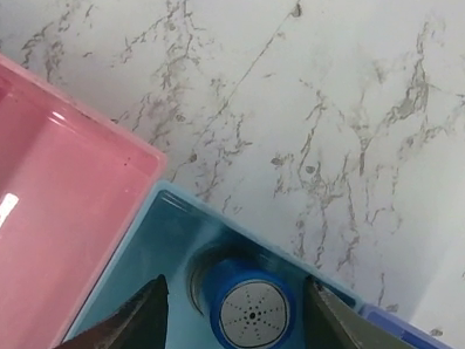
(1) Depth estimate for the blue-capped bottle at <254, 312>, please. (in inches) Answer in JSON.
Solution: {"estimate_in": 5.5}
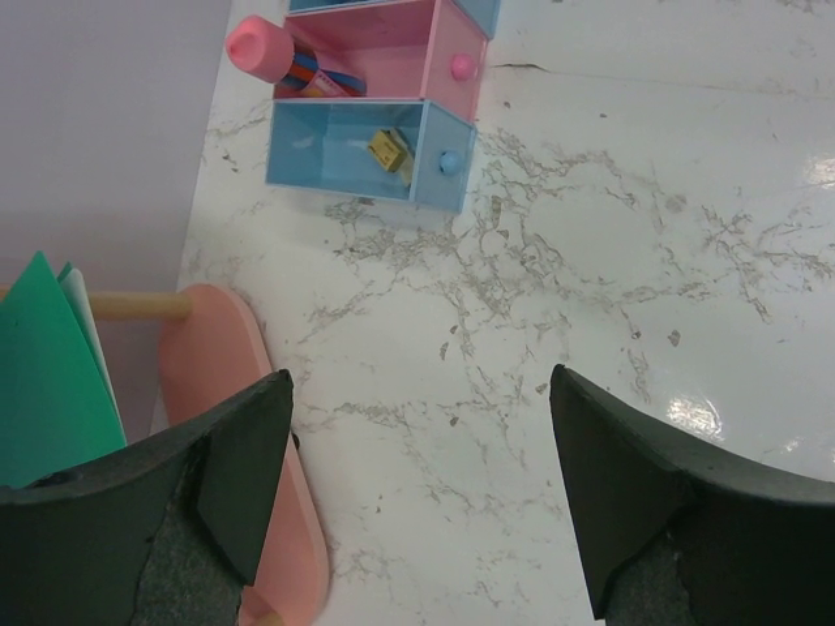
(2) Depth estimate for the tan block at <388, 149>, please. (in inches) Answer in JSON.
Solution: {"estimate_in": 17.4}
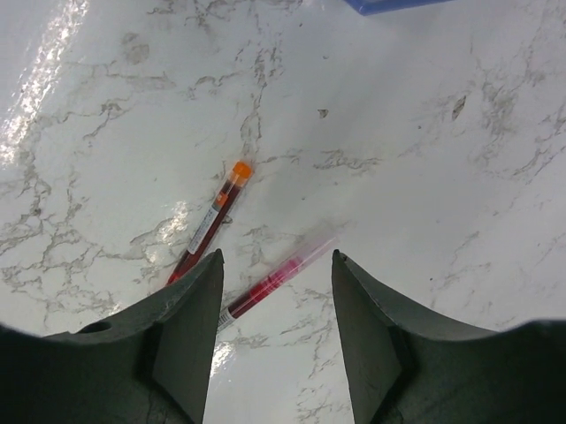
(3) Depth estimate for the orange-tipped red pen at <212, 223>, please. (in inches) Answer in JSON.
Solution: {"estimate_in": 7.5}
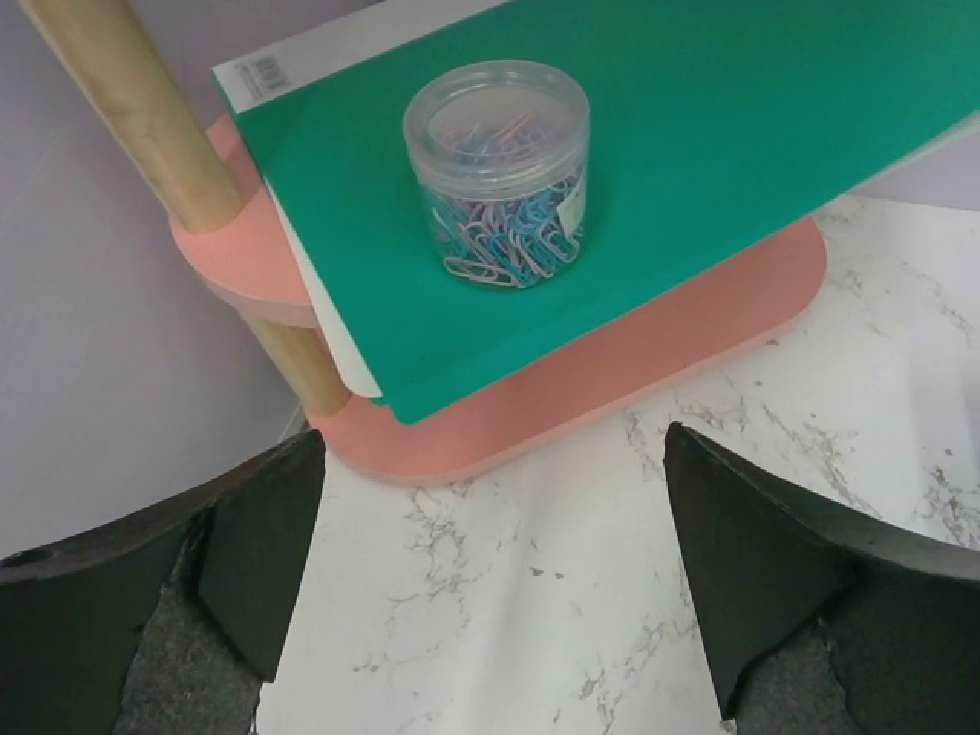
(4) Depth estimate for the white sheet at <354, 37>, please. (in inches) Answer in JSON.
Solution: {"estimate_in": 12.3}
